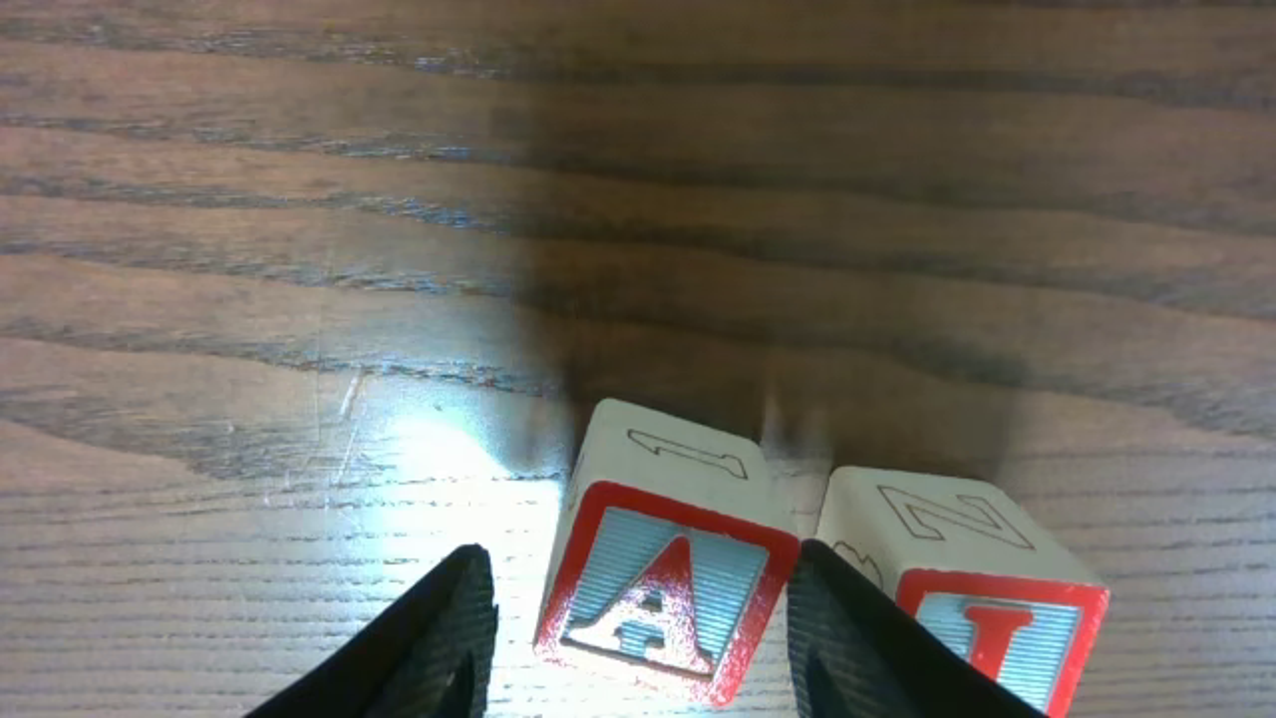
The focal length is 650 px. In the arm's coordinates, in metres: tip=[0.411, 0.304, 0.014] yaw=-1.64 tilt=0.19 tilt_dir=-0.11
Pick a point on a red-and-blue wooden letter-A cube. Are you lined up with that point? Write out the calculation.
Red-and-blue wooden letter-A cube: at (648, 597)
Going straight down, the gripper lands at: (630, 593)
Gap right in the image ≈ 0.002 m
Gap up in the image ≈ 0.004 m
Image right, in the arm's axes = (cos(yaw), sin(yaw)) = (cos(-1.64), sin(-1.64)) = (-0.069, -0.998)
Image up, in the arm's axes = (-sin(yaw), cos(yaw)) = (0.998, -0.069)
Move = gap right × image right + gap up × image up = 0.002 × (-0.069, -0.998) + 0.004 × (0.998, -0.069) = (0.004, -0.002) m
New position = tip + move = (0.411, 0.304) + (0.004, -0.002) = (0.415, 0.302) m
Distance to move = √(0.004² + (-0.002)²) = 0.004 m
Lined up (within 0.02 m)? 0.004 < 0.02, so yes
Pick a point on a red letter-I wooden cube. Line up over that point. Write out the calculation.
Red letter-I wooden cube: at (989, 619)
Going straight down, the gripper lands at: (630, 593)
Gap right in the image ≈ 0.048 m
Gap up in the image ≈ 0.001 m
Image right, in the arm's axes = (cos(yaw), sin(yaw)) = (cos(-1.64), sin(-1.64)) = (-0.069, -0.998)
Image up, in the arm's axes = (-sin(yaw), cos(yaw)) = (0.998, -0.069)
Move = gap right × image right + gap up × image up = 0.048 × (-0.069, -0.998) + 0.001 × (0.998, -0.069) = (-0.002, -0.048) m
New position = tip + move = (0.411, 0.304) + (-0.002, -0.048) = (0.409, 0.256) m
Distance to move = √((-0.002)² + (-0.048)²) = 0.048 m
Lined up before the move (within 0.02 m)? 0.048 ≥ 0.02, so no
